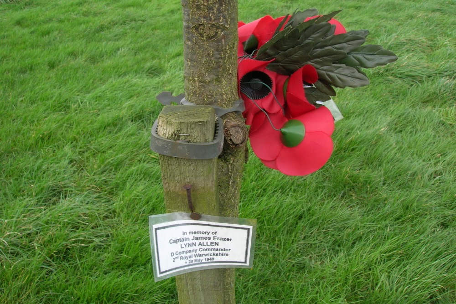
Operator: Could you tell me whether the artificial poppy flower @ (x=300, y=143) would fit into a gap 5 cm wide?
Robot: No
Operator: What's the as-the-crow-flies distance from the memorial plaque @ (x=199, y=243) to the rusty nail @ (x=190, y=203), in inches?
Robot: About 2.2 in
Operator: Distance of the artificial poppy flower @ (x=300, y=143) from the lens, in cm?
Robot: About 63.0 cm
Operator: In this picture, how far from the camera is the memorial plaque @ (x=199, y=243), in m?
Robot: About 0.621 m
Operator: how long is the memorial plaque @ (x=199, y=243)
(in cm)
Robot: About 11.5 cm
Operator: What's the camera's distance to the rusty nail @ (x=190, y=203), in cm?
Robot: About 59.2 cm
